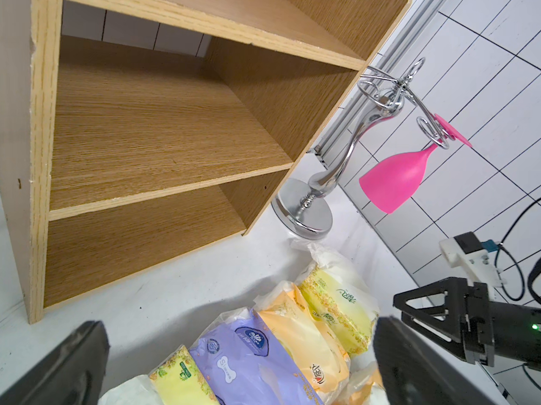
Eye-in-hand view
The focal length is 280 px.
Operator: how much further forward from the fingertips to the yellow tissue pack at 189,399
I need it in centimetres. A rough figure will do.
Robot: Approximately 8 centimetres.
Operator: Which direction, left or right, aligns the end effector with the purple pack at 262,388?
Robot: Right.
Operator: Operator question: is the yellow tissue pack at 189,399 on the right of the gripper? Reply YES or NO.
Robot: NO.
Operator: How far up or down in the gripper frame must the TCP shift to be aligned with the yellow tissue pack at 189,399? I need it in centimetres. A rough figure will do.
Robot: Down by 21 centimetres.
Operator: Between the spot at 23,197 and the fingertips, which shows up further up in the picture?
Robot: The spot at 23,197.
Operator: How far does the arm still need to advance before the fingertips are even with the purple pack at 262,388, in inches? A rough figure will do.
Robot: Approximately 4 inches.
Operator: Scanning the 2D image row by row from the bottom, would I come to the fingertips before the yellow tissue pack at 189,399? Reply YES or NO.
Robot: NO.
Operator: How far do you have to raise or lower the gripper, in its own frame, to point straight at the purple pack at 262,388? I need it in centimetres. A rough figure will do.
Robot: Down by 23 centimetres.
